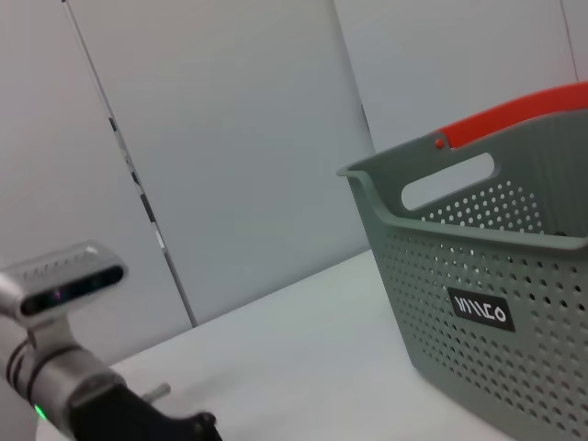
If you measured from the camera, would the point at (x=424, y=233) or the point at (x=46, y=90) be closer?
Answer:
the point at (x=424, y=233)
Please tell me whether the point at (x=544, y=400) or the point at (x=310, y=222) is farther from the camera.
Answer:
the point at (x=310, y=222)
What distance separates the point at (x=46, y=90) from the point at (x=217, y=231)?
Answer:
301 mm
